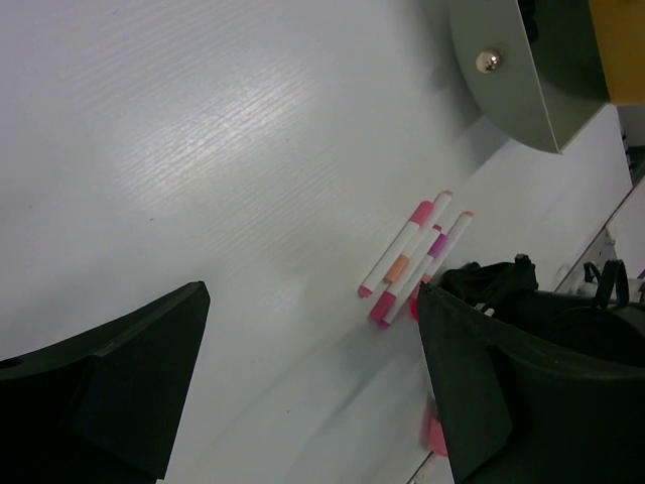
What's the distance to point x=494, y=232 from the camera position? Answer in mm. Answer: ~481 mm.
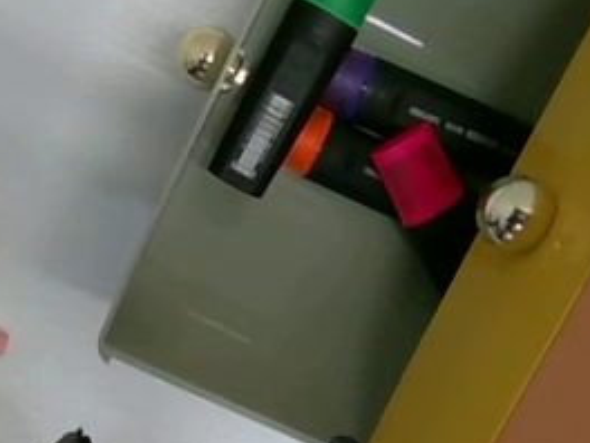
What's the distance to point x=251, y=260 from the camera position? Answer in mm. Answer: ~394 mm.
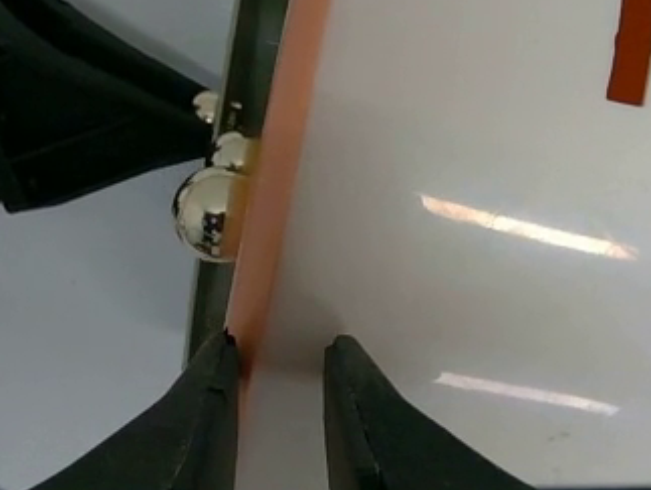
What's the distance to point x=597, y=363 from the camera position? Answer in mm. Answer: ~151 mm.
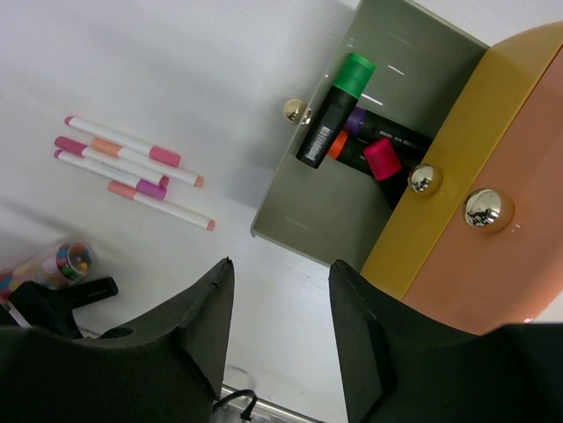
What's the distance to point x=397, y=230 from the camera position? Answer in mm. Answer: ~265 mm.
